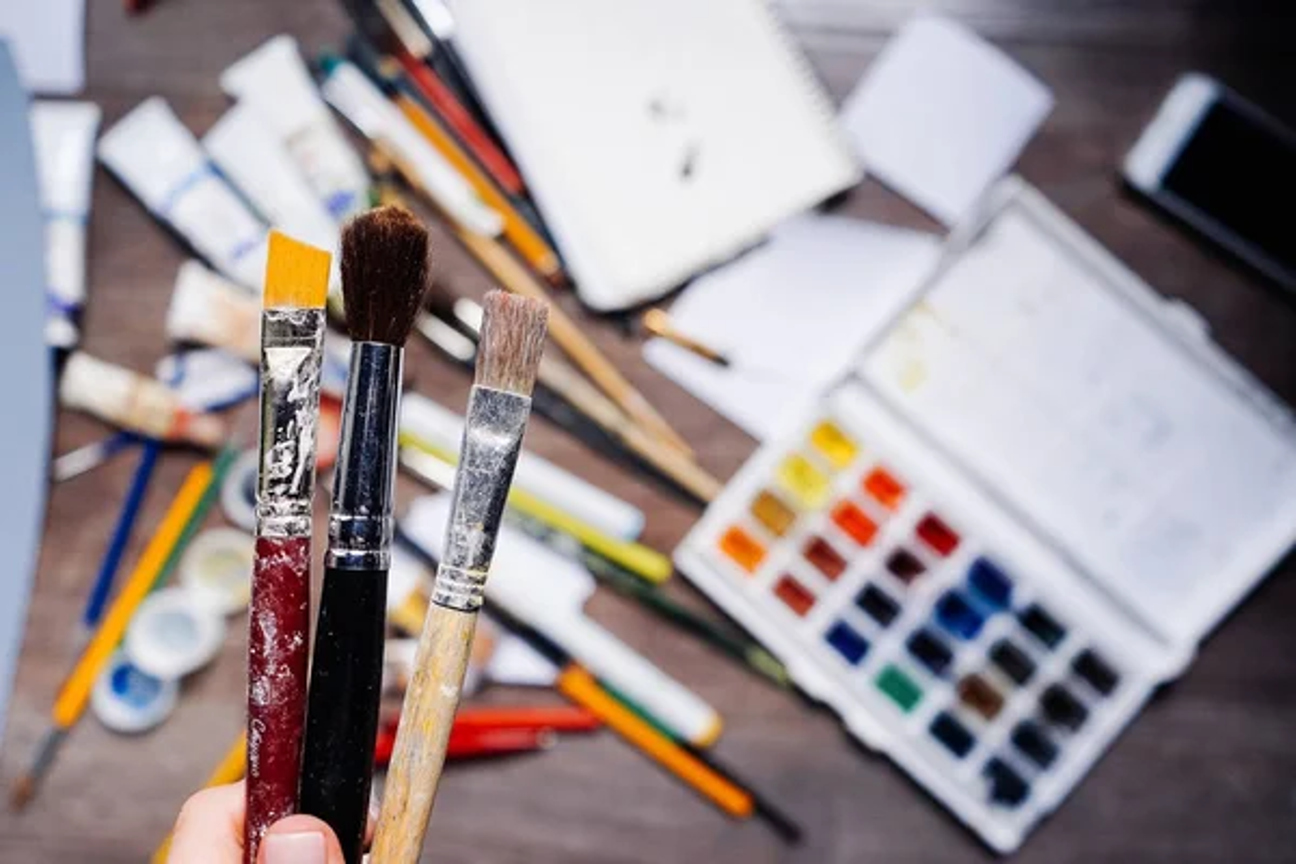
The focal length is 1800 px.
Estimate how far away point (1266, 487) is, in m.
0.693
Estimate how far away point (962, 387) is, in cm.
69.9
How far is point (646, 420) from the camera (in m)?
0.706
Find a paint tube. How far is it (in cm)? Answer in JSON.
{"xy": [65, 206], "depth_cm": 69.8}
